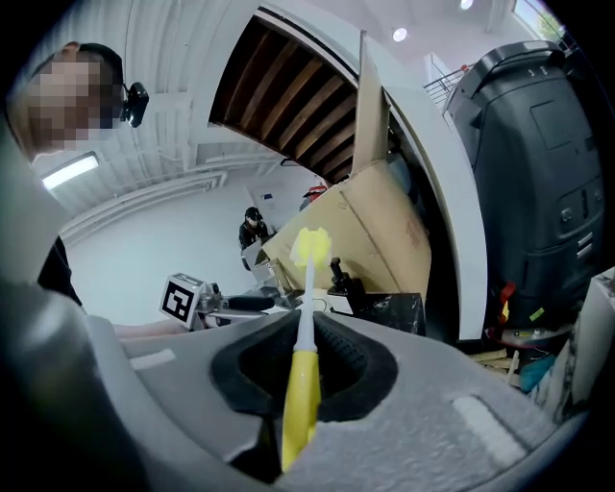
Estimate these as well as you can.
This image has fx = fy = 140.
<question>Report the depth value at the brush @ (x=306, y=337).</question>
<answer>90mm</answer>
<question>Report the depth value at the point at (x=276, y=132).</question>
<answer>1587mm</answer>
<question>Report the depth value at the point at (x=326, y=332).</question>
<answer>84mm</answer>
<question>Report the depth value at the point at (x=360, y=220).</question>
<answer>274mm</answer>
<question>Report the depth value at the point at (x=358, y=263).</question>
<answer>330mm</answer>
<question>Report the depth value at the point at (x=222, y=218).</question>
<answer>2389mm</answer>
